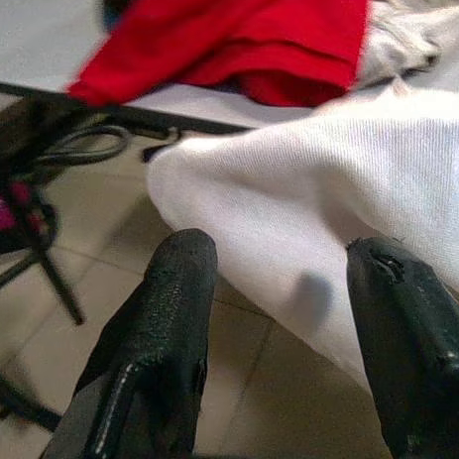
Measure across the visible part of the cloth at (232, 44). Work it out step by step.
True size ≈ 22.4 cm
Edges: (104, 44), (360, 44)
Apparent size = 360 - 104 = 256 px
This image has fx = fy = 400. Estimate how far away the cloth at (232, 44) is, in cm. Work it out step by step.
Depth = focal length * true size / apparent size = 400 * 22.4 / 256 = 35.0 cm
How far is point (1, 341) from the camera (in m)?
0.94
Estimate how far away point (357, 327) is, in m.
0.09
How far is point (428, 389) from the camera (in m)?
0.06
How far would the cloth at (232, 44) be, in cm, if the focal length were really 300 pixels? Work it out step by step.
Depth = focal length * true size / apparent size = 300 * 22.4 / 256 = 26.2 cm
